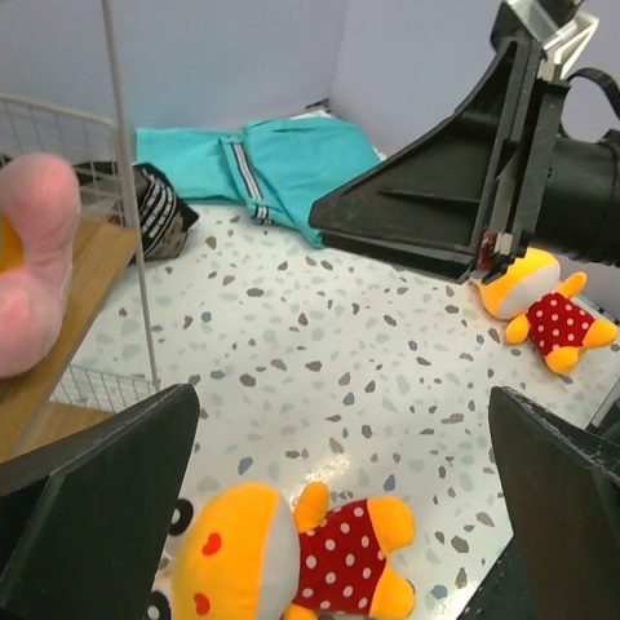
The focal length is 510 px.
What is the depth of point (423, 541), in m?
0.48
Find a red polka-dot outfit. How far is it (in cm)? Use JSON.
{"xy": [342, 558], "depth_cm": 39.1}
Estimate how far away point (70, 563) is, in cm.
8.4
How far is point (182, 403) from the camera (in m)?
0.14
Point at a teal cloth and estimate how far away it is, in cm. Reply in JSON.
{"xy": [274, 167], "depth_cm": 74.3}
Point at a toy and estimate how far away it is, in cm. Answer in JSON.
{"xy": [13, 218], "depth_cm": 20.4}
